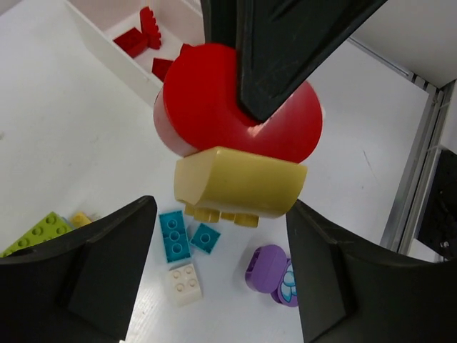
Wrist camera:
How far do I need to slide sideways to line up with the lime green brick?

18.0 cm left

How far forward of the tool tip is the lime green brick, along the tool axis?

approximately 6.0 cm

